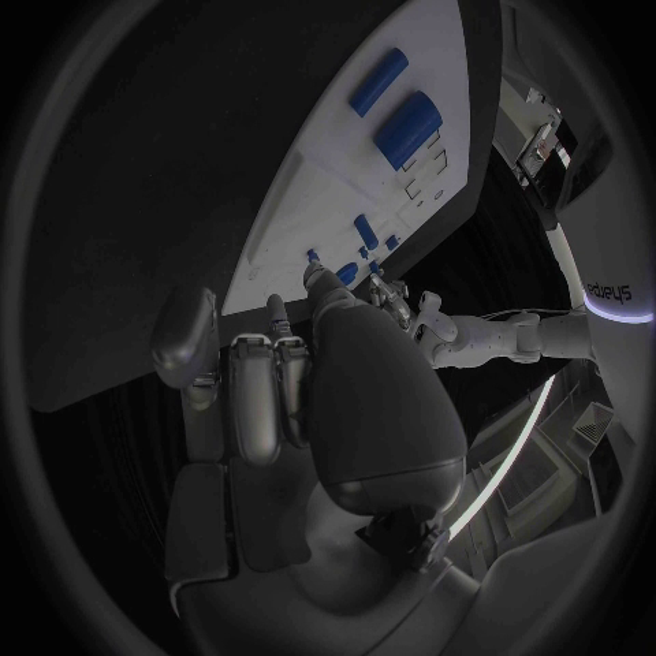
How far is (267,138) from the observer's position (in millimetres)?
103

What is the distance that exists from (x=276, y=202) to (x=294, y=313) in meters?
0.314

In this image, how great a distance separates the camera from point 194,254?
5.84 inches

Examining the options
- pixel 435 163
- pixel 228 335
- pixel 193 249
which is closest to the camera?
pixel 193 249

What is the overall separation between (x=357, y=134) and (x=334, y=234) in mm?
104

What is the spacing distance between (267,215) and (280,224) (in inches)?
0.59

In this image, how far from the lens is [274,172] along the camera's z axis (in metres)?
0.131

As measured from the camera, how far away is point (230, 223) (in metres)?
0.148

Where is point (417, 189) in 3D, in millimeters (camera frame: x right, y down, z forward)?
(129, -151, 204)

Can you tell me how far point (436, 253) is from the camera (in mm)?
1115

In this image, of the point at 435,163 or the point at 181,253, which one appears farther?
the point at 435,163

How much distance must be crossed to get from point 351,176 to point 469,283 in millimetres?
1439

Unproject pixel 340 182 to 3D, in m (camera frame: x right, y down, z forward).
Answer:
(0.017, -0.109, 0.151)

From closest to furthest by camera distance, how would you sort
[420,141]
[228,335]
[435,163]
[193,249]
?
[420,141]
[193,249]
[435,163]
[228,335]

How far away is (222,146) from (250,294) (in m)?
0.180

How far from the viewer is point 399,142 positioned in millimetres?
121

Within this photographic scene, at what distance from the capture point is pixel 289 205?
0.145 metres

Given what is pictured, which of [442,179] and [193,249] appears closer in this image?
[193,249]

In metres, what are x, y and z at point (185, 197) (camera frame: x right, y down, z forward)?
(-0.104, -0.078, 0.101)

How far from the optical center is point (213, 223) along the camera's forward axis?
0.448ft

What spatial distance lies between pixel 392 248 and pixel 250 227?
29.5 centimetres

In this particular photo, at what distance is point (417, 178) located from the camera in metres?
0.185

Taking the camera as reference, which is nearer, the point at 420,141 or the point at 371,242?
the point at 420,141
